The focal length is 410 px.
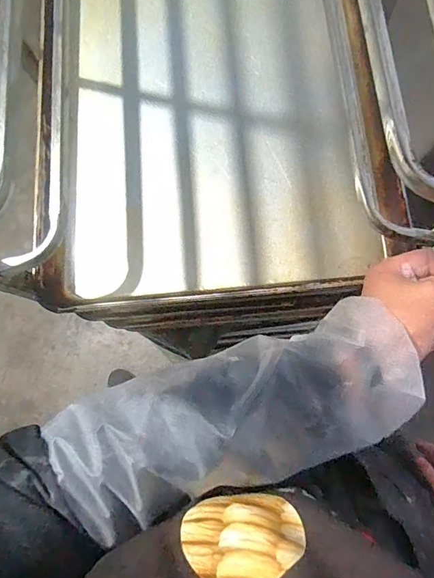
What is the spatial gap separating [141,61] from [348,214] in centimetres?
33.9

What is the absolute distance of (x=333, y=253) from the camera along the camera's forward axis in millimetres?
466

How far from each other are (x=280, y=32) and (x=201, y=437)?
0.52 metres

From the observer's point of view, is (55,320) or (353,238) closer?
(353,238)

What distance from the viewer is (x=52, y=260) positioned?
0.47 meters

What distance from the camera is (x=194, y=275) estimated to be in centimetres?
47.5

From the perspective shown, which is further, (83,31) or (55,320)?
(55,320)

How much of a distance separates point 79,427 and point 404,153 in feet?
1.00

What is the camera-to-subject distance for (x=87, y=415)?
317mm

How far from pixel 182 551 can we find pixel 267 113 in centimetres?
46.3

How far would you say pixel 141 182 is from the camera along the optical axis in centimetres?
50.1

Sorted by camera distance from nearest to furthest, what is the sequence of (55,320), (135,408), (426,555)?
(135,408)
(426,555)
(55,320)

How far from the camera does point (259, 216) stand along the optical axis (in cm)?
48.3

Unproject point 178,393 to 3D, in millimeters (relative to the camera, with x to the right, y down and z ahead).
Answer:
(-26, 73, 299)

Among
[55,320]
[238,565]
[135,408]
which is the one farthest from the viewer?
[55,320]

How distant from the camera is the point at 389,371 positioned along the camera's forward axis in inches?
10.92

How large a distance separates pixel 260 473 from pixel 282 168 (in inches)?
13.41

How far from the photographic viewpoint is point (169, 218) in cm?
49.8

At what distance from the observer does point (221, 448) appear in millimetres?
279

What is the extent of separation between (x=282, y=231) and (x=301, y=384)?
0.788 ft

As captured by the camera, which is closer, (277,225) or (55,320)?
(277,225)

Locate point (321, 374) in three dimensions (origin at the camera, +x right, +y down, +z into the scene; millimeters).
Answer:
(70, 56, 277)

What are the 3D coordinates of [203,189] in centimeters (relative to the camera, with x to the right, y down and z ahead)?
(-1.6, -11.8, 48.4)
